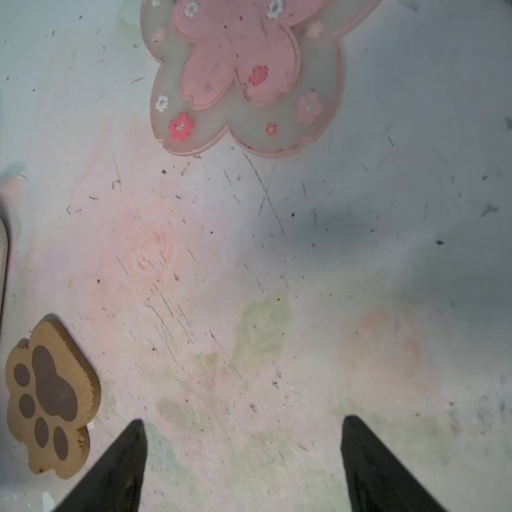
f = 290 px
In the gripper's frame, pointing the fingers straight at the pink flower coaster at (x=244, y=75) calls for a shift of 0.3 centimeters to the right and 10.5 centimeters up.
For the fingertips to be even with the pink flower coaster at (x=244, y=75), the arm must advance 13.5 centimeters.
